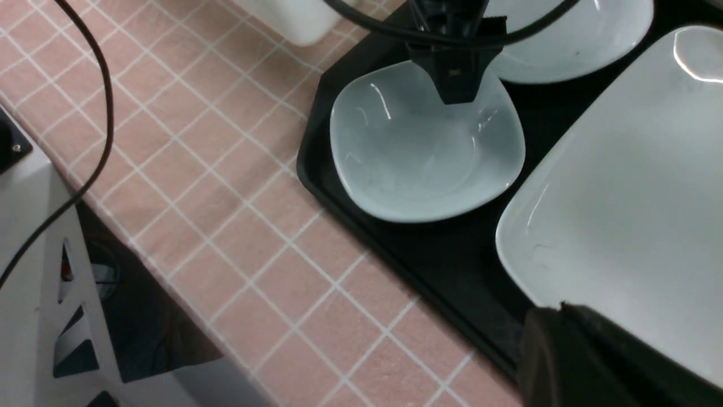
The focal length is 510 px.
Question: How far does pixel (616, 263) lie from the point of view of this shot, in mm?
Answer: 324 mm from the camera.

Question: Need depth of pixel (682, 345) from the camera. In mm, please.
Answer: Its depth is about 300 mm.

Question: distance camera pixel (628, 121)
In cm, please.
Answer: Roughly 35.8 cm.

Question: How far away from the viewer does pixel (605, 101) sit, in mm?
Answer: Depth: 357 mm.

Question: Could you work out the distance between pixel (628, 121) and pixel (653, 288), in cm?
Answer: Roughly 11.8 cm.

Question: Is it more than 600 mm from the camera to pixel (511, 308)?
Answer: no

